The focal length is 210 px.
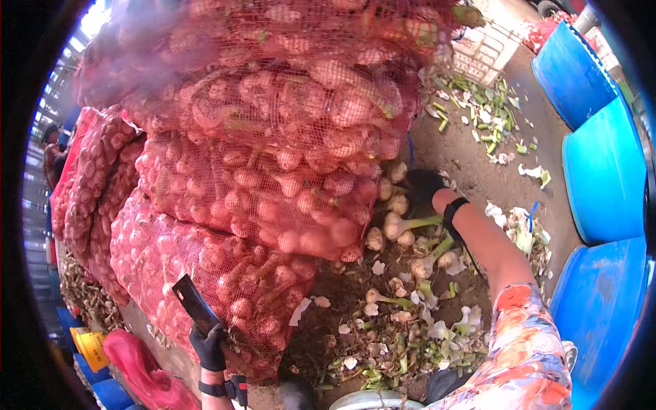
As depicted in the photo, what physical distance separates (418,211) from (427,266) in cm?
13.8

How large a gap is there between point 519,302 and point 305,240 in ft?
1.26

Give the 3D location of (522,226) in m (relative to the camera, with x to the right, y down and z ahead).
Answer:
(0.507, 0.051, 0.423)

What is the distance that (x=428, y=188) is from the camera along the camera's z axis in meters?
0.51

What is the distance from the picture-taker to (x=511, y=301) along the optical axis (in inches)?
7.13

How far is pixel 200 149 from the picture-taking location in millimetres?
348

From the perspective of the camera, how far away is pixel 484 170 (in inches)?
20.17

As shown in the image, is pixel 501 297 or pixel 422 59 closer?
pixel 501 297

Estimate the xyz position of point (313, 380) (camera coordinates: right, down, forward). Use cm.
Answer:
(-8.0, 47.4, 42.6)

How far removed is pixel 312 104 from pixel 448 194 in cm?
37.5

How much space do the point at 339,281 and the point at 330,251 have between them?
0.346 ft

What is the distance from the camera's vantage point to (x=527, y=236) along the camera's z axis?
40.3 centimetres

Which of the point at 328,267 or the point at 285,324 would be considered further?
the point at 328,267

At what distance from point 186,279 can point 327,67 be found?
40.5 cm

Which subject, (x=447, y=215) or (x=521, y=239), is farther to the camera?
(x=521, y=239)

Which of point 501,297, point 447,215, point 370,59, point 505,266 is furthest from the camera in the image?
point 447,215

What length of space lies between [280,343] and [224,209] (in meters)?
0.30

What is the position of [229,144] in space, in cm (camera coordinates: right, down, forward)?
(-21.7, -12.2, 35.0)

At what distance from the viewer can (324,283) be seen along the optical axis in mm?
482

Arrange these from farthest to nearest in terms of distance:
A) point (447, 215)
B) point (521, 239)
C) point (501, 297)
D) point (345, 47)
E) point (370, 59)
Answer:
point (521, 239)
point (447, 215)
point (501, 297)
point (370, 59)
point (345, 47)

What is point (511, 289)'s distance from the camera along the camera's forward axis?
19.3cm

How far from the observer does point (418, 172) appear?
0.51 metres

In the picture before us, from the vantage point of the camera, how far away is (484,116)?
1.708ft
